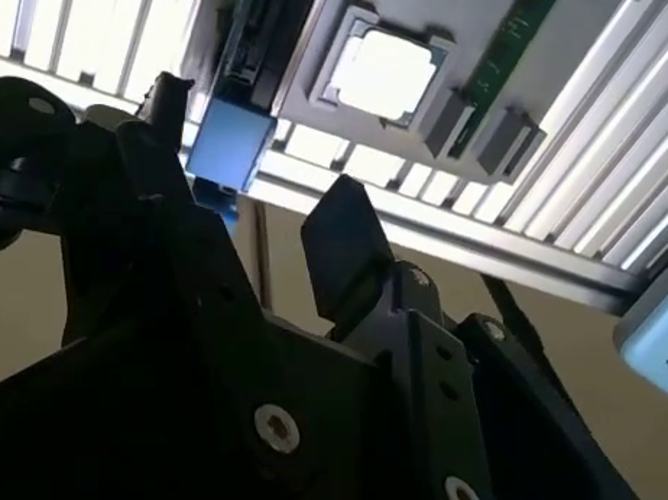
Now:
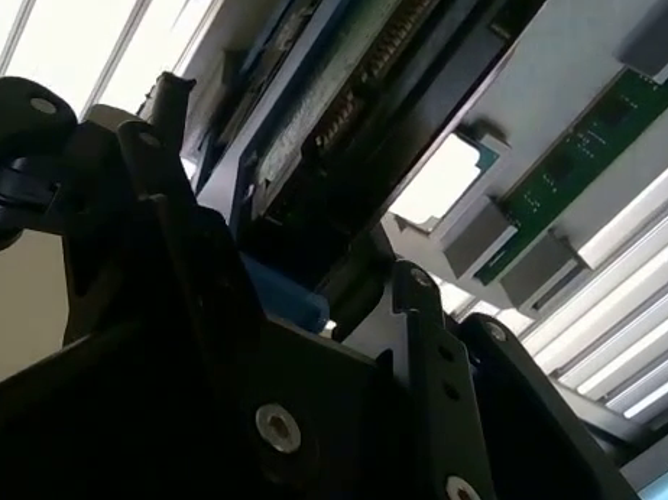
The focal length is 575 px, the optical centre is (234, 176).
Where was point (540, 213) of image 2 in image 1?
[489, 91]
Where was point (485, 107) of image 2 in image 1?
[430, 15]
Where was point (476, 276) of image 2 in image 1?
[450, 155]
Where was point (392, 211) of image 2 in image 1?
[374, 113]
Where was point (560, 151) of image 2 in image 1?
[498, 39]
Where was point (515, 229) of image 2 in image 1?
[473, 108]
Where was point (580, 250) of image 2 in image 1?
[541, 122]
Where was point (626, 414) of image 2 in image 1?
[622, 266]
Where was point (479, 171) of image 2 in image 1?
[435, 67]
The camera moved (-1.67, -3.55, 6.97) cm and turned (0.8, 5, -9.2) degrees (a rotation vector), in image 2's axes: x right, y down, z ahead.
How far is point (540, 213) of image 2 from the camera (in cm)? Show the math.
Same point in image 1: (489, 91)
Lens distortion: small
Corrected for the turn = (489, 91) rotated by (-0.8, -5, 9.2) degrees = (440, 138)
Shift in x = 440 - 540 = -100 px
Pixels from centre = 440 - 234 = 206 px
Depth = (focal length * move right - pixels from centre * move ahead) / shift = (575 * (-1.67) - 206 * 6.97) / (-100) = (-960.25 - 1435.82) / (-100) = -2396.07 / (-100) = 24.0 cm
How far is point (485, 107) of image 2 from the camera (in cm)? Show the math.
Same point in image 1: (430, 15)
Lens distortion: small
Corrected for the turn = (430, 15) rotated by (-0.8, -5, 9.2) degrees = (397, 56)
Shift in x = 397 - 485 = -88 px
Pixels from centre = 397 - 234 = 163 px
Depth = (focal length * move right - pixels from centre * move ahead) / shift = (575 * (-1.67) - 163 * 6.97) / (-88) = (-960.25 - 1136.11) / (-88) = -2096.36 / (-88) = 23.8 cm
